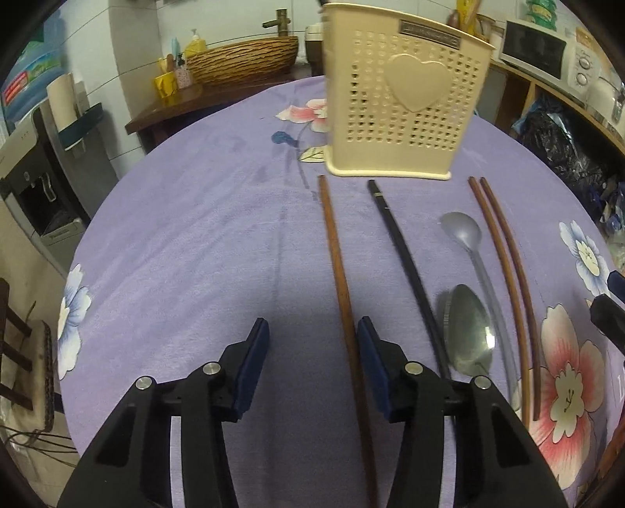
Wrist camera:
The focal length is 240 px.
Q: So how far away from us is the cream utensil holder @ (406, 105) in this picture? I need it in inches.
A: 6 inches.
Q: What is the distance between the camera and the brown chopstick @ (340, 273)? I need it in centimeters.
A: 15 centimeters.
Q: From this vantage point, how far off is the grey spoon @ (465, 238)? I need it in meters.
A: 0.16 meters.
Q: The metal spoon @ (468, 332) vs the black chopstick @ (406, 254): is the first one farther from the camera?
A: No.
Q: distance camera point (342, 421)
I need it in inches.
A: 4 inches.
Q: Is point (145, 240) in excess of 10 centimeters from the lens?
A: Yes.
